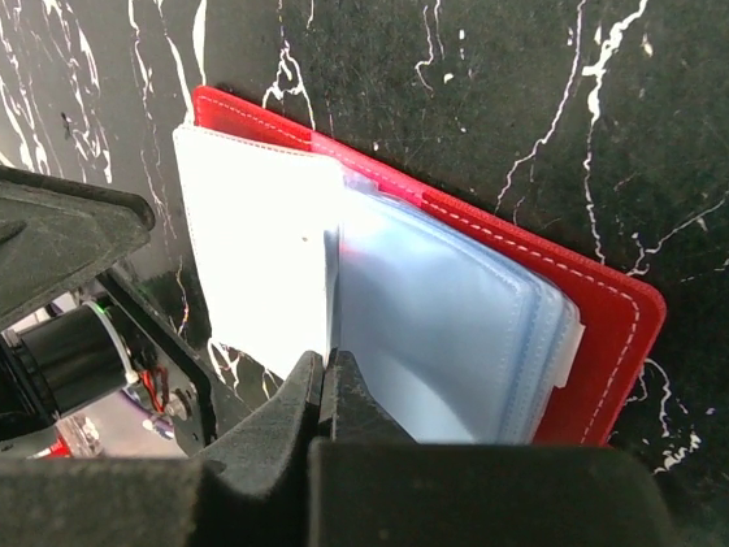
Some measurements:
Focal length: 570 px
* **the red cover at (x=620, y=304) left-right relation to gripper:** right
